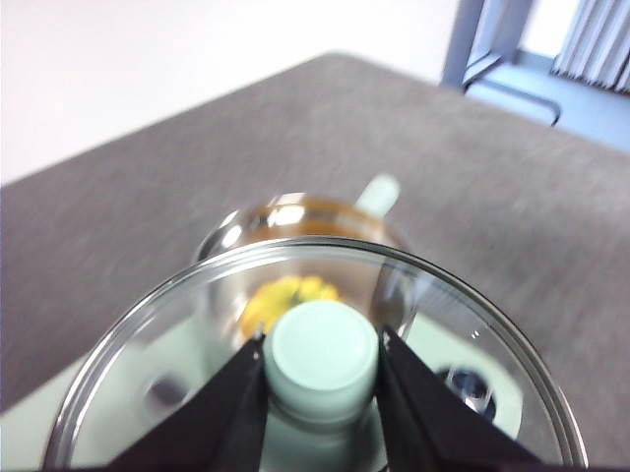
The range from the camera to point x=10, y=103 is 546 millimetres.
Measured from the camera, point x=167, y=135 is 693 millimetres away.
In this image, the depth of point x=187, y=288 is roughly 169 millimetres.
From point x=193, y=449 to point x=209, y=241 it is 253 millimetres.
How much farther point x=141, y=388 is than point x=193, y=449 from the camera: 80 millimetres.
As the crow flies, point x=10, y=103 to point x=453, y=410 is 646 millimetres.
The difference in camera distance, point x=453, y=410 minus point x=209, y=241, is -235 millimetres.
